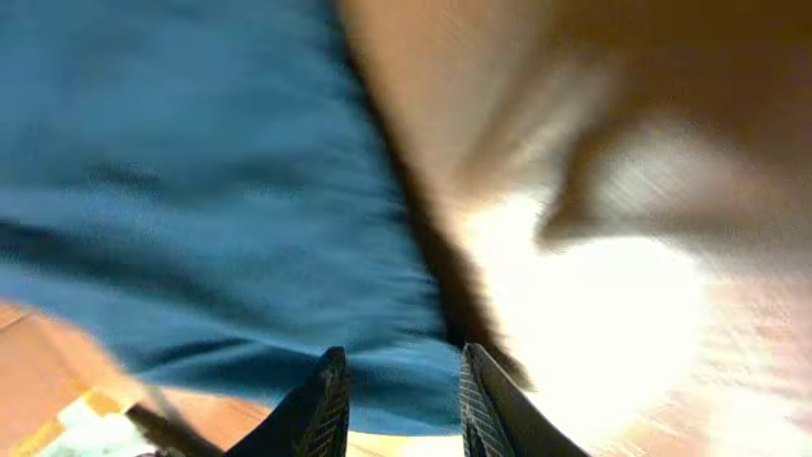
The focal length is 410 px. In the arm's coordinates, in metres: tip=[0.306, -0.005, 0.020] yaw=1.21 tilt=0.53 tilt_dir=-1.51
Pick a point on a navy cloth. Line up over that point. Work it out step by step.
Navy cloth: pixel (204, 230)
Where the gripper would land: (458, 286)
Error right in the picture ≈ -0.105 m
Error up in the picture ≈ -0.014 m, after correcting for the viewing angle (in raw pixels, the point is above the landing spot)
Picture right, in the arm's axes = (cos(yaw), sin(yaw)) = (cos(1.21), sin(1.21)) = (0.353, 0.936)
Picture up, in the arm's axes = (-sin(yaw), cos(yaw)) = (-0.936, 0.353)
Move = error right × picture right + error up × picture up = -0.105 × (0.353, 0.936) + (-0.014) × (-0.936, 0.353) = (-0.024, -0.103) m
Target = tip + move = (0.306, -0.005) + (-0.024, -0.103) = (0.282, -0.108) m
Length of the move = √((-0.024)² + (-0.103)²) = 0.106 m
Lined up to begin with (within 0.02 m)? 0.106 ≥ 0.02, so no
